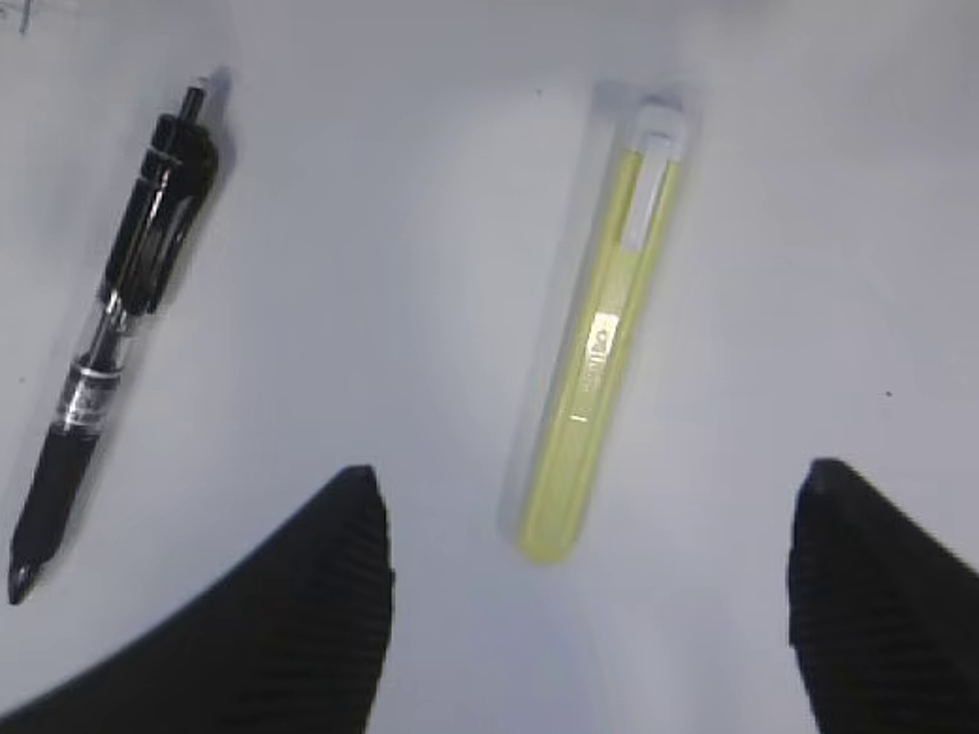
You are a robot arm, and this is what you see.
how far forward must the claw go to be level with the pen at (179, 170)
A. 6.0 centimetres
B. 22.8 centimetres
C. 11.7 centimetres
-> C.
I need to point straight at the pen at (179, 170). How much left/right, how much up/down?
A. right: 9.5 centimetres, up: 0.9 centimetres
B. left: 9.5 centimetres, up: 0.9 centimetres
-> B.
